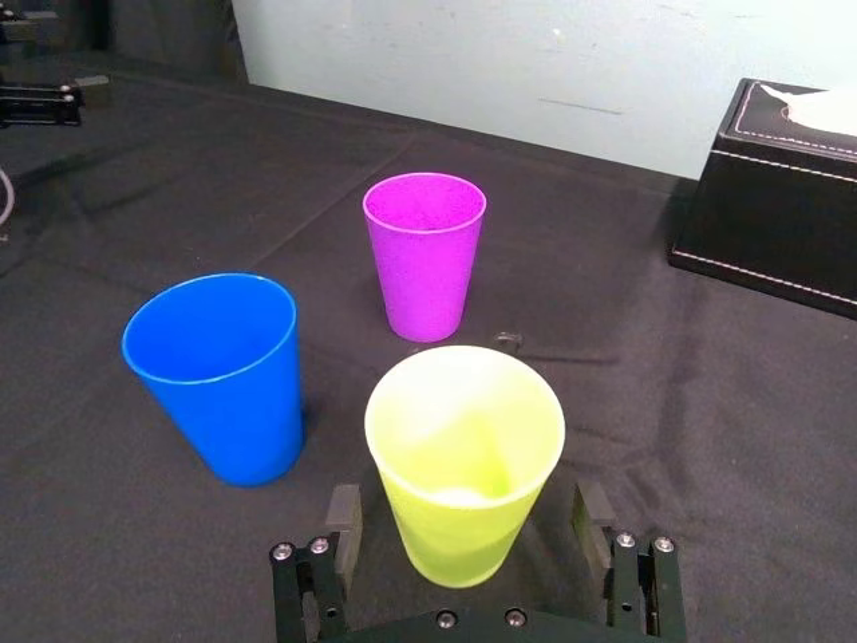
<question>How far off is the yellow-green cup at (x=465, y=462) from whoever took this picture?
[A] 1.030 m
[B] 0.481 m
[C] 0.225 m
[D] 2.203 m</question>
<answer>C</answer>
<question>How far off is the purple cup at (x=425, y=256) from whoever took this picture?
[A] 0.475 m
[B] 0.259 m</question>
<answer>B</answer>
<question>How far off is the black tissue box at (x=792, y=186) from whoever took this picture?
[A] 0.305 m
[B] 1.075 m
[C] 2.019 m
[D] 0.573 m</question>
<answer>A</answer>
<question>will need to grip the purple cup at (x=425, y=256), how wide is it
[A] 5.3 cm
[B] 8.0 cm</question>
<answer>A</answer>
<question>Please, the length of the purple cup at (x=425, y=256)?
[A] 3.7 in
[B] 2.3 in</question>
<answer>A</answer>
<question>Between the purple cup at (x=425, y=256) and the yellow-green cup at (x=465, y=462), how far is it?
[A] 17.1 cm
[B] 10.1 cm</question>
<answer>B</answer>
